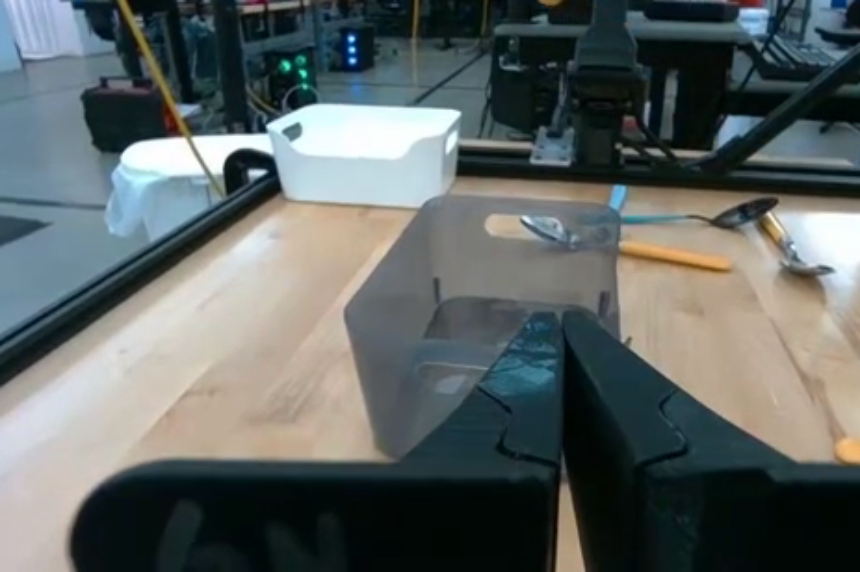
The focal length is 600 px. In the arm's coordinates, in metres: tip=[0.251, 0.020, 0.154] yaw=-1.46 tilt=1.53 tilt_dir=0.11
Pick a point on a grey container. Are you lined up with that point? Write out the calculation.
Grey container: pixel (452, 292)
Where the gripper would land if lowered straight down: below the picture
Error right in the picture: about -0.042 m
Error up in the picture: about 0.325 m
Picture right, in the arm's axes = (cos(yaw), sin(yaw)) = (cos(-1.46), sin(-1.46)) = (0.111, -0.994)
Picture up, in the arm's axes = (-sin(yaw), cos(yaw)) = (0.994, 0.111)
Move = error right * picture right + error up * picture up = -0.042 * (0.111, -0.994) + 0.325 * (0.994, 0.111) = (0.318, 0.078) m
New position = tip + move = (0.251, 0.020) + (0.318, 0.078) = (0.569, 0.098) m
Length of the move = sqrt(0.318^2 + 0.078^2) = 0.327 m
Lined up (within 0.02 m)? 0.327 >= 0.02, so no
